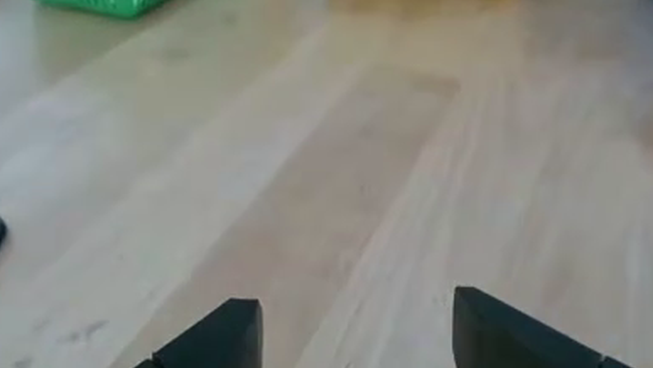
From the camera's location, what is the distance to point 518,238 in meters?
0.190

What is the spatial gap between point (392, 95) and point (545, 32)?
11.5 cm

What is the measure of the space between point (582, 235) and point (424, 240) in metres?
0.055

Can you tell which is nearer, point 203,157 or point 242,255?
point 242,255

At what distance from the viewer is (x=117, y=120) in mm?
252

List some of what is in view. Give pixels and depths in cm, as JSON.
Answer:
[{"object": "worktop", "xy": [436, 139], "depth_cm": 23.7}]

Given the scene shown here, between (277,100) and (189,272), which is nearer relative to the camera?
(189,272)

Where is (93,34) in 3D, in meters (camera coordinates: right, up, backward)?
(-0.141, 0.090, -0.329)

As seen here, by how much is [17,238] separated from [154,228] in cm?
5.0

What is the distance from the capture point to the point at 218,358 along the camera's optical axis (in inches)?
2.89

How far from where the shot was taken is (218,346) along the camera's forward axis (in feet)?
0.254

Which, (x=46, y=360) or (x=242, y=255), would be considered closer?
(x=46, y=360)

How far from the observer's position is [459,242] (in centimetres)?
18.9

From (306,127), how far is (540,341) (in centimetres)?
17.7

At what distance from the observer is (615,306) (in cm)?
16.7

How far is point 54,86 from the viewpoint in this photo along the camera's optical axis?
0.279 metres

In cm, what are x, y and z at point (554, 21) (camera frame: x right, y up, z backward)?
(13.3, 9.5, -33.1)

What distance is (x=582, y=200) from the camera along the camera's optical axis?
0.675 feet
